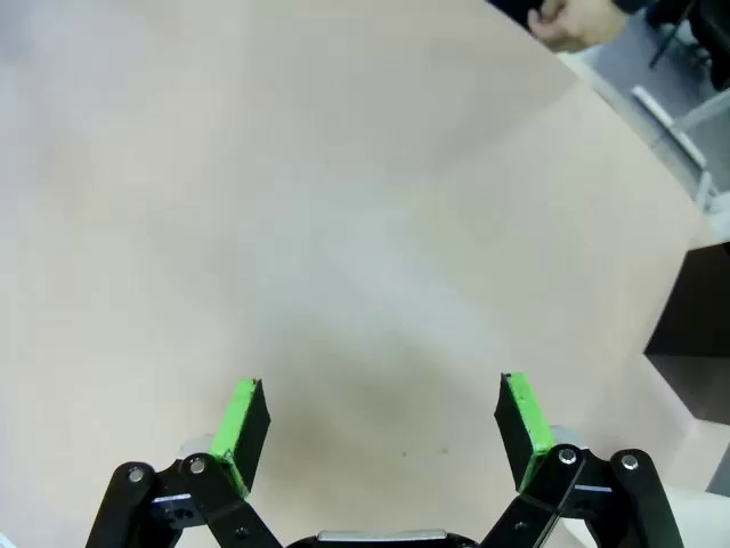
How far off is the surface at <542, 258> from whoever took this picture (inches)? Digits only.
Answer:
10.7
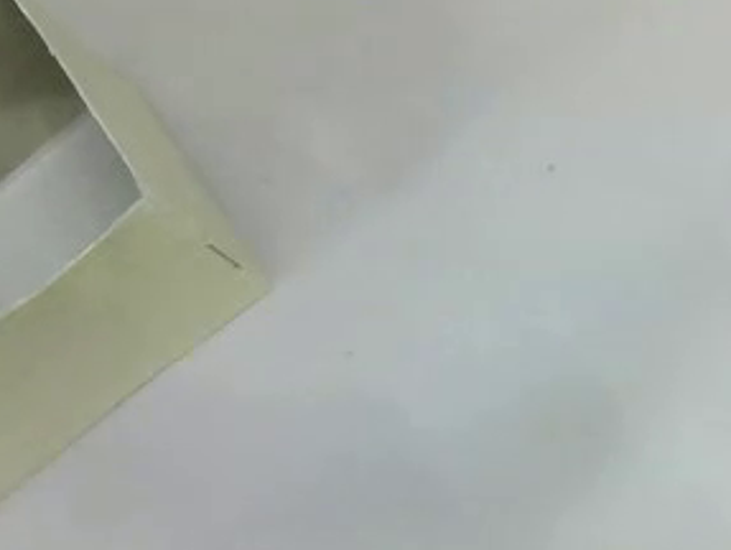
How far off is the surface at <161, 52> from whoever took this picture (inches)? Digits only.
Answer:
10.8
